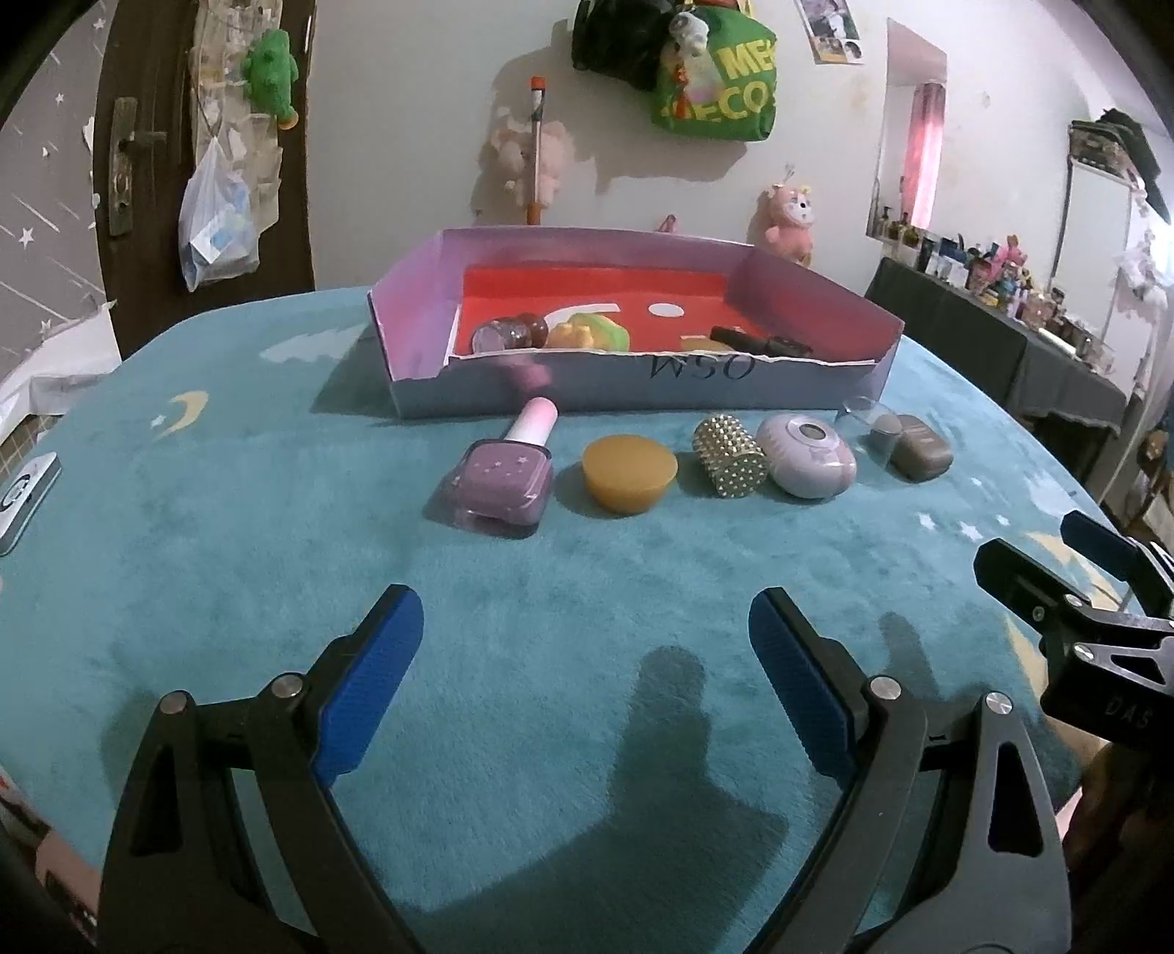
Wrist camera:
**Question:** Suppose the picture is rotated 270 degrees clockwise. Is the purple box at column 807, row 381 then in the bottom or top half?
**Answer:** Top.

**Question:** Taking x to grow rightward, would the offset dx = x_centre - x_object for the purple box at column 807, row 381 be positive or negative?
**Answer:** Negative.

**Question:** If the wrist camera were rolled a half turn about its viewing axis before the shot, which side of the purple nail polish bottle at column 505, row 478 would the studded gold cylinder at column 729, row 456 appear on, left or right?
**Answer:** Left.

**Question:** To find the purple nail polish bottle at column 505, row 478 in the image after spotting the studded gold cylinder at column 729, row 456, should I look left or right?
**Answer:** Left.

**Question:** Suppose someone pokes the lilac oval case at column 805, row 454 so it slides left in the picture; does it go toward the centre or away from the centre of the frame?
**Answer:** Toward the centre.

